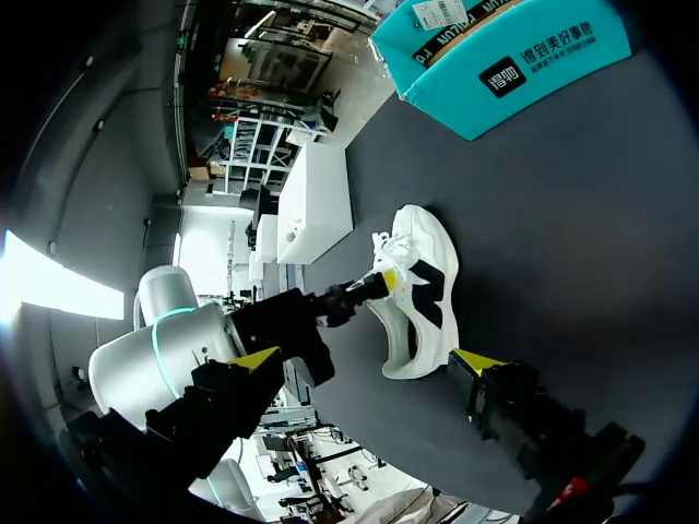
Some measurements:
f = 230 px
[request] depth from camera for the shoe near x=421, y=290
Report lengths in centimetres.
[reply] 32.9 centimetres.
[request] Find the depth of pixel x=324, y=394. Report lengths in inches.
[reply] 32.3 inches.
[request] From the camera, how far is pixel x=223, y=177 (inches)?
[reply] 163.7 inches.
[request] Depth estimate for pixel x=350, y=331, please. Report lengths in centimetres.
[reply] 64.3 centimetres.
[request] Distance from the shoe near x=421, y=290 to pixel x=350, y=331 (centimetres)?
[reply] 36.9 centimetres.
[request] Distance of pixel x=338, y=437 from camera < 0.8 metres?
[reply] No.
